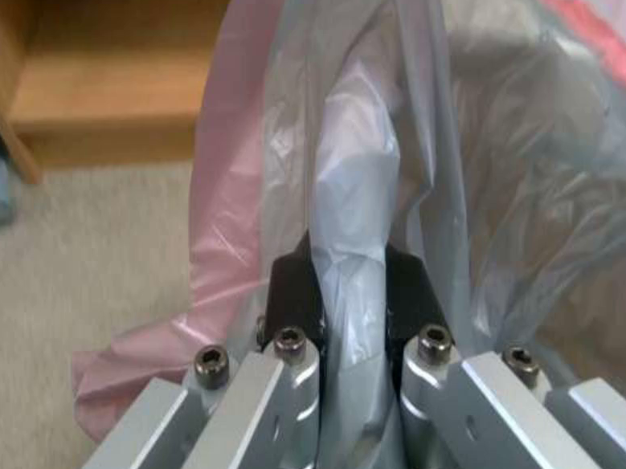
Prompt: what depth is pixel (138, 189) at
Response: Pixel (138, 189) sits about 44.8 centimetres away.

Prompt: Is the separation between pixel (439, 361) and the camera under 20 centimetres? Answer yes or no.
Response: Yes

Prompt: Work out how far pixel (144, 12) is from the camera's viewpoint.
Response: It's about 48.4 centimetres away.

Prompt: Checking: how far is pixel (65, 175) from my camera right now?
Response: Estimated at 44.2 centimetres.

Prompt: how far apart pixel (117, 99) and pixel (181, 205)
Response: 10.7 centimetres or so.

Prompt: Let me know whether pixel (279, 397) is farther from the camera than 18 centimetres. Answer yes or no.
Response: No

